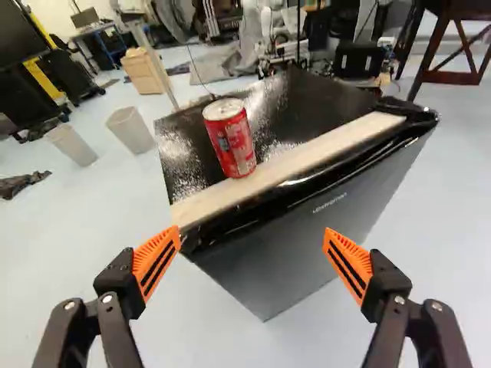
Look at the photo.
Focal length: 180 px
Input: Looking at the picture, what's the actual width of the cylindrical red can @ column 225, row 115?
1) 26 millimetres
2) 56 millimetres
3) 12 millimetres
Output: 2
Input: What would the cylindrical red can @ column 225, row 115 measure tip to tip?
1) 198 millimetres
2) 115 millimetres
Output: 2
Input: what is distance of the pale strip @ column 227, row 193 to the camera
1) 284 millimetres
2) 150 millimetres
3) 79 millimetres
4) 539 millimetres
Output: 1
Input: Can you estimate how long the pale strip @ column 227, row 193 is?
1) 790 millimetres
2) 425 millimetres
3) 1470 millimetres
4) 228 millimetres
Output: 2
